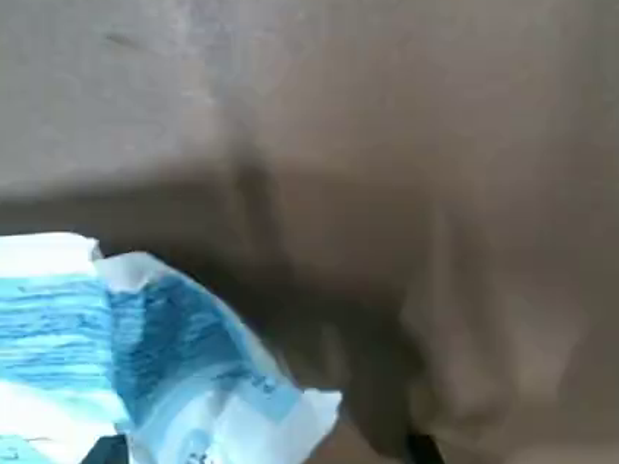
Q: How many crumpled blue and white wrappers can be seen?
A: Just one
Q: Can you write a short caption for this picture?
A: A crumpled blue and white wrapper lies against a blurry brown background.
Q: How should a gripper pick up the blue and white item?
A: Pinch it gently by a raised fold, since it looks thin and could tear.
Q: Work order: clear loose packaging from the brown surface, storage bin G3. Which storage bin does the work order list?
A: The work order lists storage bin G3.
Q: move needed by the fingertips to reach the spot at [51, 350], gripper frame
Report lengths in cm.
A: 4.8 centimetres to the left, then 3.5 centimetres up, then 2.3 centimetres back
